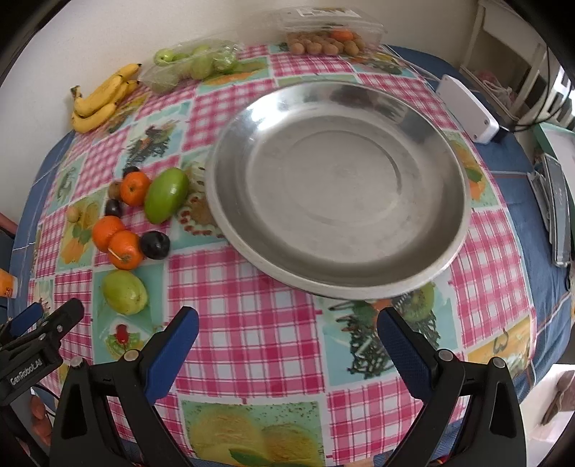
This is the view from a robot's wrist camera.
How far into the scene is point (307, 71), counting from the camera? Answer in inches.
about 10.0 in
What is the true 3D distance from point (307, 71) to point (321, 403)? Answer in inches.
about 15.7 in
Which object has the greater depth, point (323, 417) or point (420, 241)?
point (420, 241)
